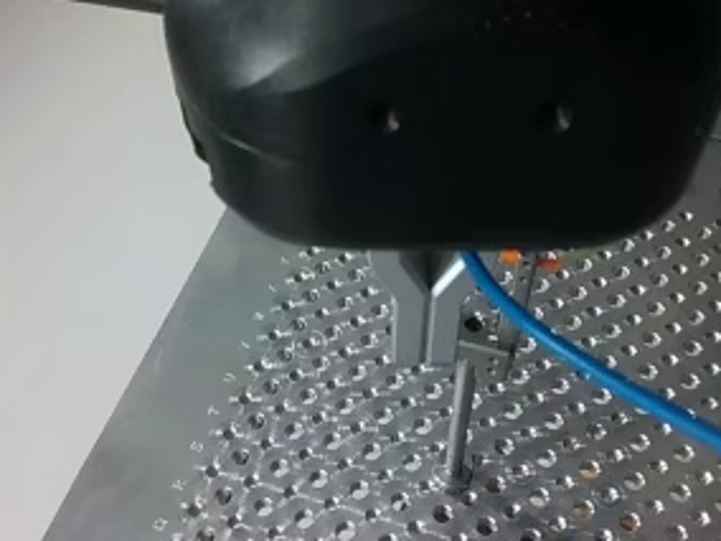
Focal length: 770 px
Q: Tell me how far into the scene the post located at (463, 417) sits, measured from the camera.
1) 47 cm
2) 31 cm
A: 2)
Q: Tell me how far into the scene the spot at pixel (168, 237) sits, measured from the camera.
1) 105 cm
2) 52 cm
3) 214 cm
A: 2)
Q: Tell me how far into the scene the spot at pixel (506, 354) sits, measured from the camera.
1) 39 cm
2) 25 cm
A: 2)
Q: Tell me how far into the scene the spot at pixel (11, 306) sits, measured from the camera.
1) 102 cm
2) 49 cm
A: 2)
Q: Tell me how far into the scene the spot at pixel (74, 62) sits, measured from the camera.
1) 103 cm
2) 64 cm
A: 2)
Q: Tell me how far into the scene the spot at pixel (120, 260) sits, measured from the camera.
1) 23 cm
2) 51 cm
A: 2)
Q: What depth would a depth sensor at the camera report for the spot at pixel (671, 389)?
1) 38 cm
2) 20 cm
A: 1)
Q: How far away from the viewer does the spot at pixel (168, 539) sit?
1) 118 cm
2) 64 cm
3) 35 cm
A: 3)
